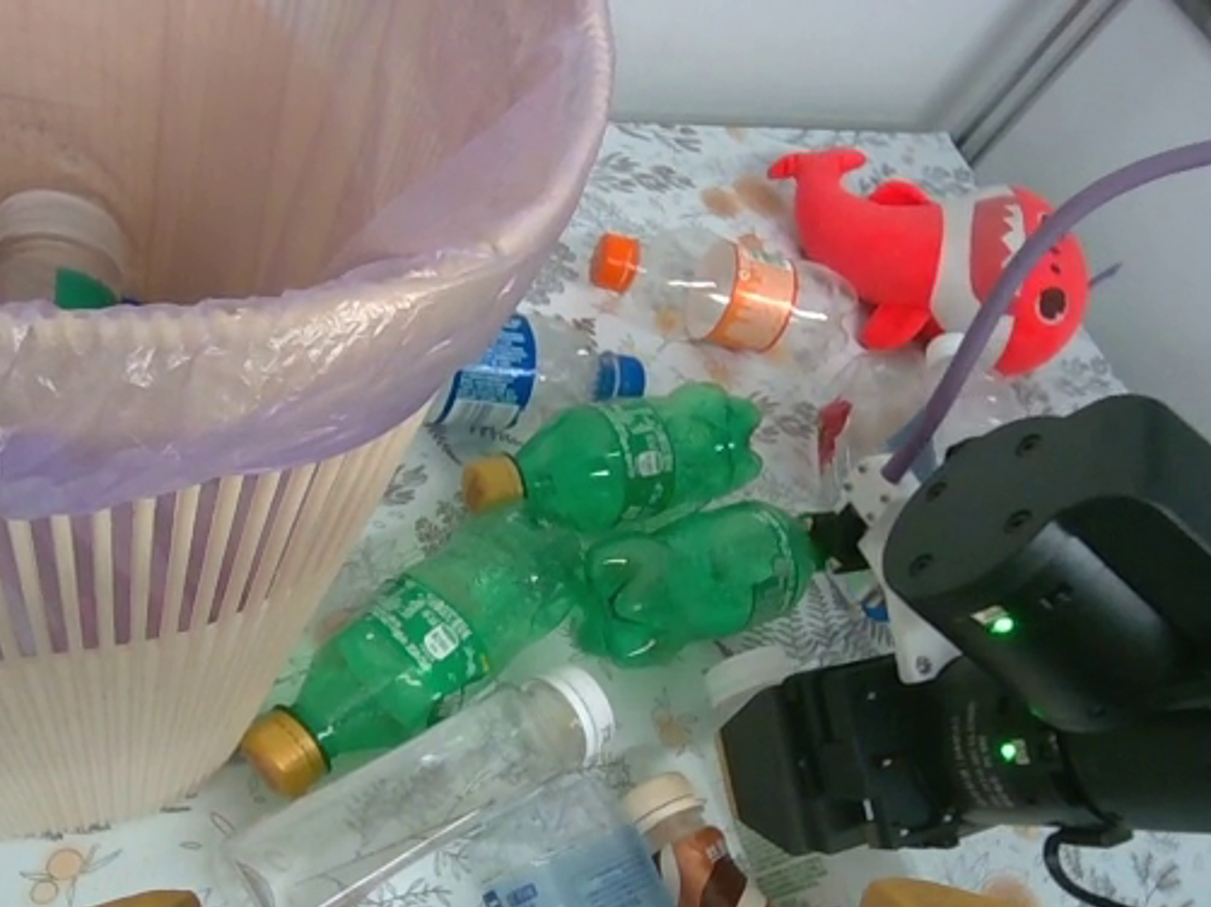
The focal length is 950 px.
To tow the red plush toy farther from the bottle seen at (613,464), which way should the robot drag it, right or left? Right
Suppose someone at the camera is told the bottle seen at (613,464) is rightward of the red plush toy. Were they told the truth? No
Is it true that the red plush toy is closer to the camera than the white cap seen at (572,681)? No
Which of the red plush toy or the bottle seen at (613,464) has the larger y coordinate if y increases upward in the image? The red plush toy
